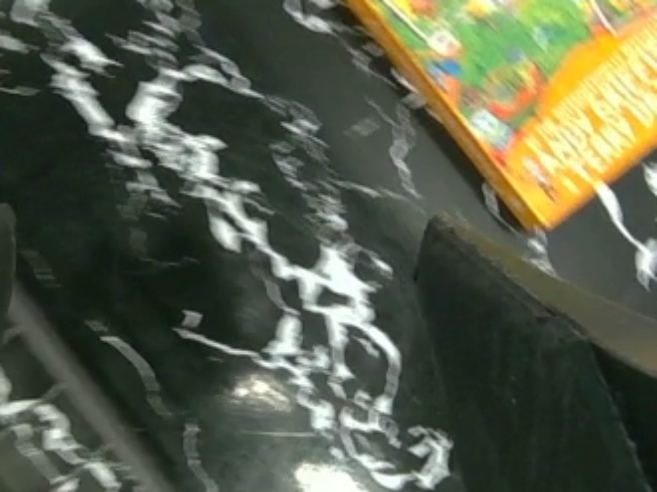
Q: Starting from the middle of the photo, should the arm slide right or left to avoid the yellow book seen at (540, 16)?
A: left
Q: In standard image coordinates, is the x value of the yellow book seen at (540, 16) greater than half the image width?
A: yes
